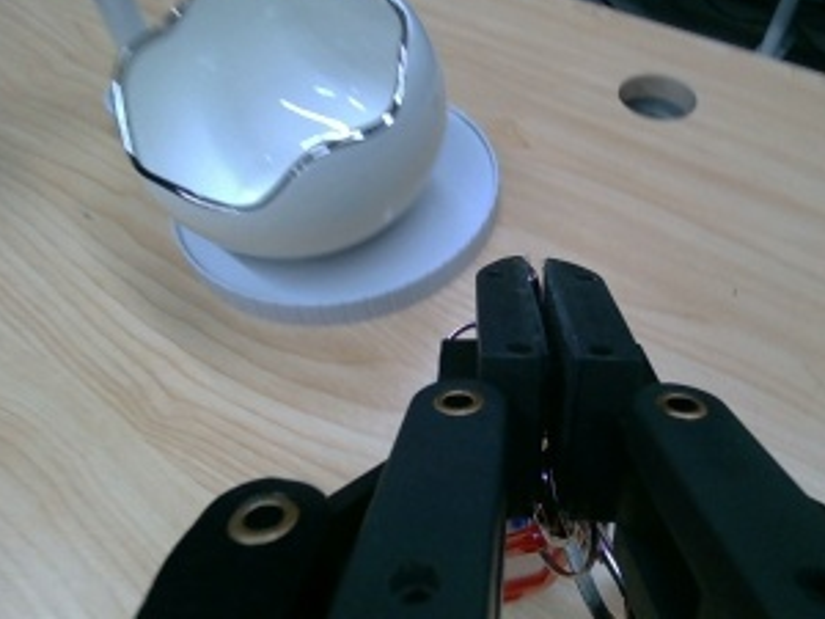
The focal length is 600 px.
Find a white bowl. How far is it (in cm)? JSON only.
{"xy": [279, 94], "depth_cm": 30.6}
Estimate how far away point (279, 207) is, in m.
0.22
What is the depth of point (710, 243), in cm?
30.4
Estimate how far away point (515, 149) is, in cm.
34.9
